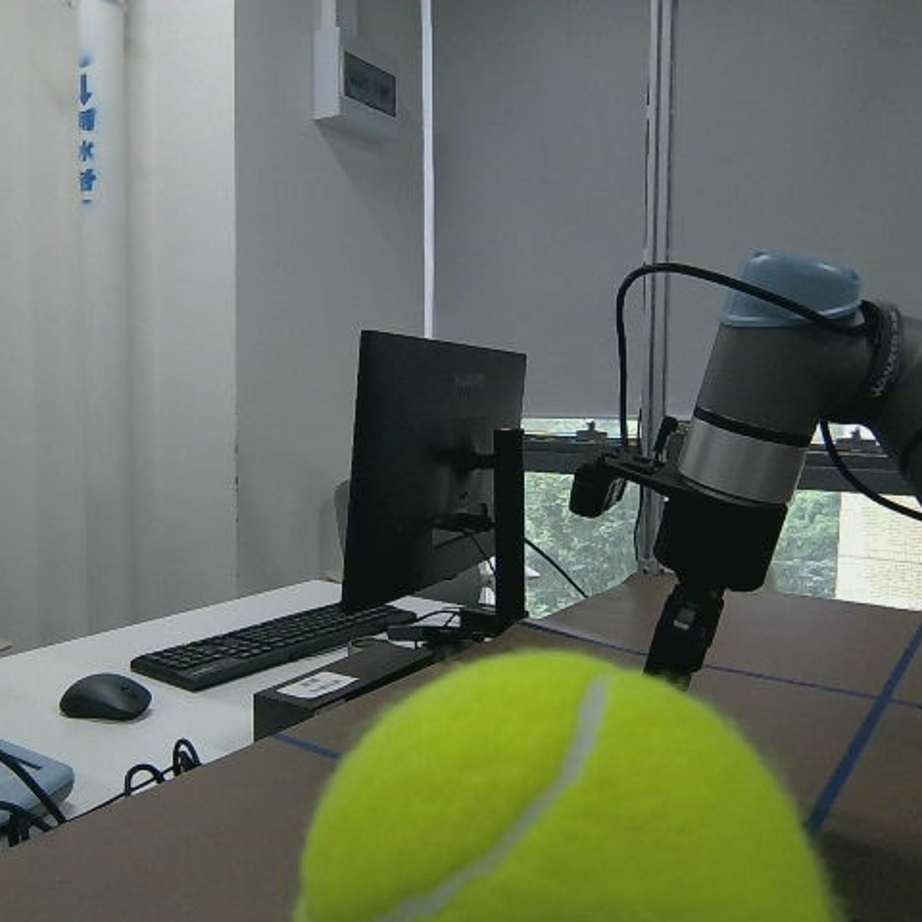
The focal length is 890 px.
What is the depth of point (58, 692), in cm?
110.7
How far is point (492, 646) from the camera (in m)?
0.984
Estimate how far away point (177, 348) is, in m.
2.431
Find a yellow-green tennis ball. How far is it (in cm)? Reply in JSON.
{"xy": [542, 786], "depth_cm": 9.2}
